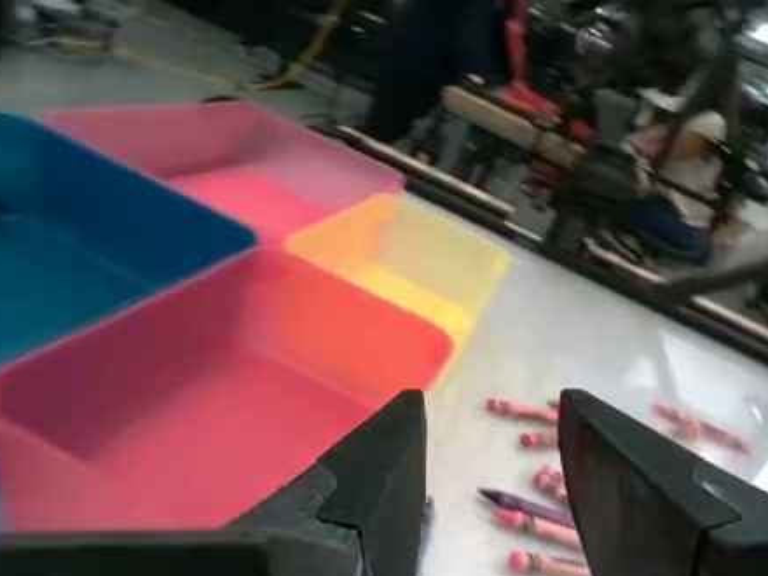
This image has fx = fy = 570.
Advance the TCP 300 mm along its approach direction: would it remain short of the pink tray @ (157, 419)? Reply YES or NO.
NO.
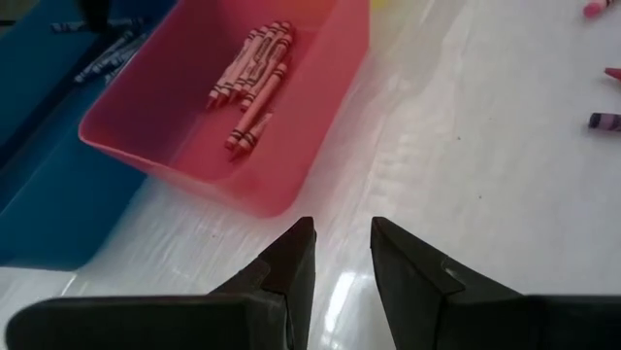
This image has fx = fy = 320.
Advance the TCP 69 mm along its approach direction: would it remain short of the pink tray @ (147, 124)? Reply YES or NO.
YES.
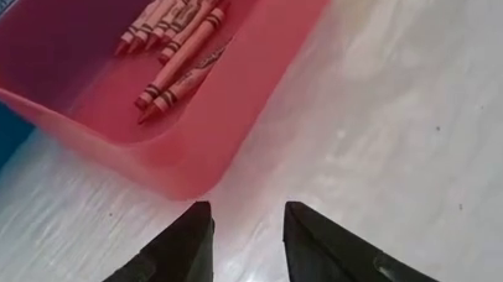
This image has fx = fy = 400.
Advance the TCP 90 mm along its approach direction: would it remain short of the pink tray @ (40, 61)? Reply YES or NO.
YES.
